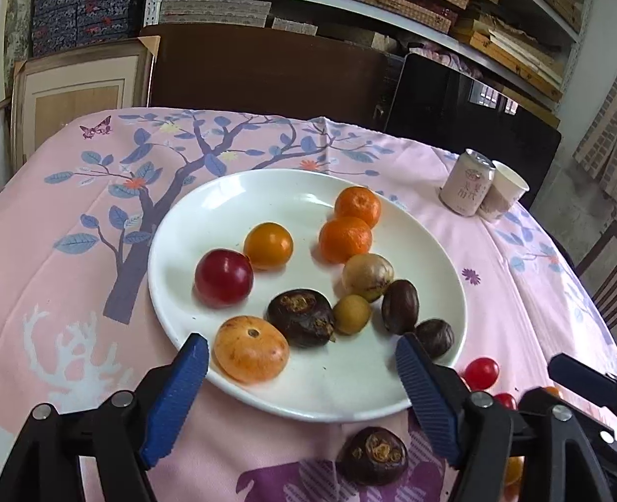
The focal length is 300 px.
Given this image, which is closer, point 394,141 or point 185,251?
point 185,251

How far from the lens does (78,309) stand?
0.576 ft

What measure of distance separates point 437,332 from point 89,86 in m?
1.203

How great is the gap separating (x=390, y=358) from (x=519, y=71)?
55.74 inches

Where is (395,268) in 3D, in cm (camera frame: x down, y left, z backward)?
(1.6, -8.5, -28.6)

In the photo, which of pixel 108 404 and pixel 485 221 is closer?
pixel 108 404

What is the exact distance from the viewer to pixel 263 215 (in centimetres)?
29.0

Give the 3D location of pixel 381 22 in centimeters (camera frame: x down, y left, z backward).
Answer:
(-91.6, -29.5, -94.1)

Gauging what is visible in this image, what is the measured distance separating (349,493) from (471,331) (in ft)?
0.623

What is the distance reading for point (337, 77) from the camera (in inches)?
37.88

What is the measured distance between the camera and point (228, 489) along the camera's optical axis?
12.7cm

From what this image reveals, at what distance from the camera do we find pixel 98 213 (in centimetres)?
25.0

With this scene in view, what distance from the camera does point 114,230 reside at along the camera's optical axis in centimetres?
24.1

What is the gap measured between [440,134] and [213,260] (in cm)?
112.9

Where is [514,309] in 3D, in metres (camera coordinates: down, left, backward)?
(0.066, -0.241, -0.293)

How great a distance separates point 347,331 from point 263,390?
0.074 m

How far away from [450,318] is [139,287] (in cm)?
24.8

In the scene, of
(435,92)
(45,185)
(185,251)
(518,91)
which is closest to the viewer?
(185,251)

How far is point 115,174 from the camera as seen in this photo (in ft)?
0.997

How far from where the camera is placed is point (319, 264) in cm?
26.5

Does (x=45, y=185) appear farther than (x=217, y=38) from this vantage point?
No

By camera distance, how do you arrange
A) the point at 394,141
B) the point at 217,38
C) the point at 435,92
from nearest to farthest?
the point at 394,141 < the point at 217,38 < the point at 435,92

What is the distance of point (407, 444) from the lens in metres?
0.168
